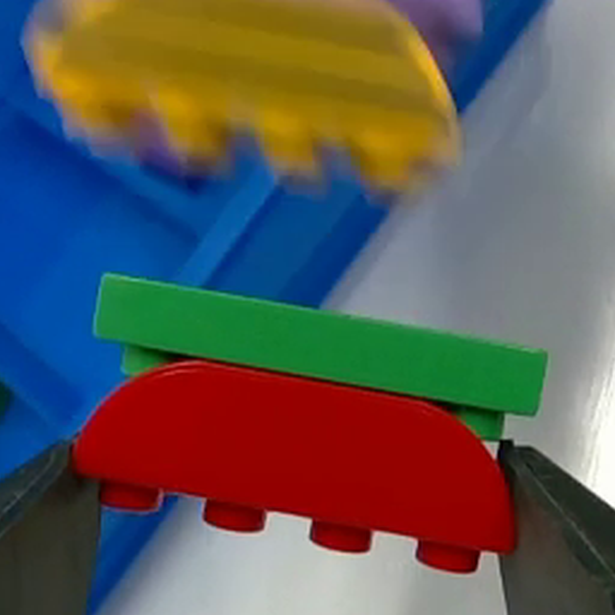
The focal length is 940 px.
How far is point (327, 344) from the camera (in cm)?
13.0
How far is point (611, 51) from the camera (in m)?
0.36
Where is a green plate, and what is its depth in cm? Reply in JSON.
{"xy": [320, 337], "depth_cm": 12.9}
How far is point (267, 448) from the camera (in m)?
0.13
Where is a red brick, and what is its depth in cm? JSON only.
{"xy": [284, 457], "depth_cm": 13.0}
